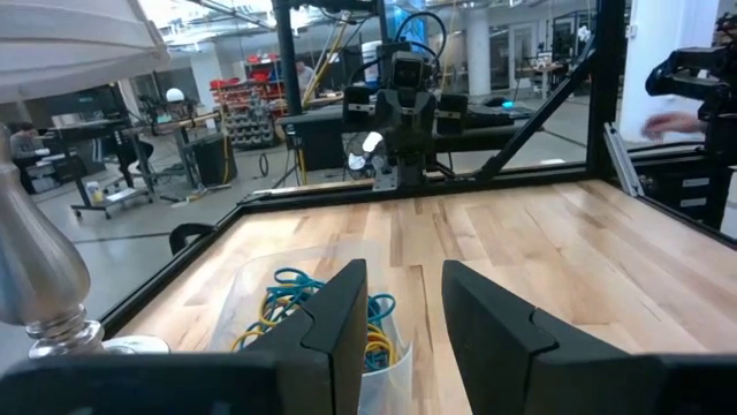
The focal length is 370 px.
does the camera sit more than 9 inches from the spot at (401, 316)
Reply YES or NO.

YES

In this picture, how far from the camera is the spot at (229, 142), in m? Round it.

3.67 metres

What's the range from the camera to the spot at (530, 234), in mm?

497 millimetres

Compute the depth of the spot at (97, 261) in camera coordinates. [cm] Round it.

224 centimetres

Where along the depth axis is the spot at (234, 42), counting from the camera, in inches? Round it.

151 inches

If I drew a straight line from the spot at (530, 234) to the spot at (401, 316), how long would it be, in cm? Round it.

25 centimetres

